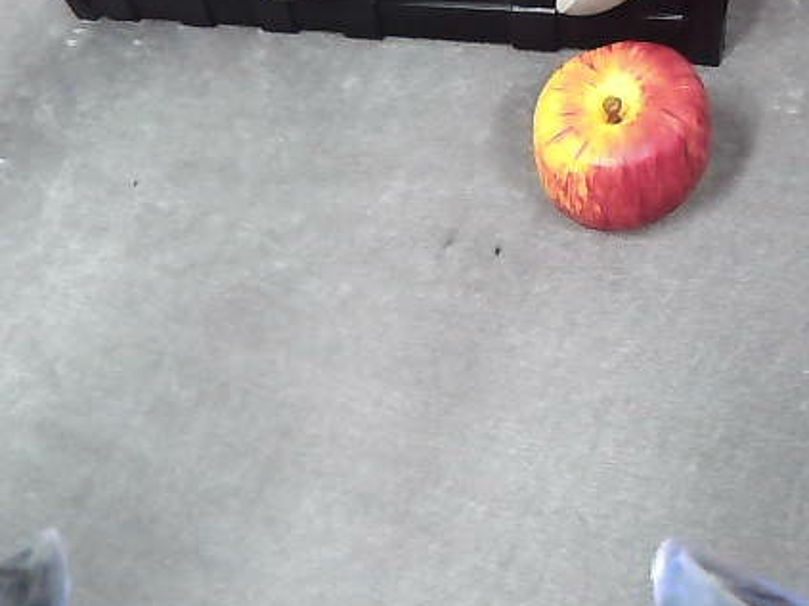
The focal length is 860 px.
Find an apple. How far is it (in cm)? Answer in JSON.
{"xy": [622, 113], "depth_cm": 33.9}
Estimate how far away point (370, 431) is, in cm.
37.9
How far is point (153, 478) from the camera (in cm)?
39.9
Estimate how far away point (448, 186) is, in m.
0.423
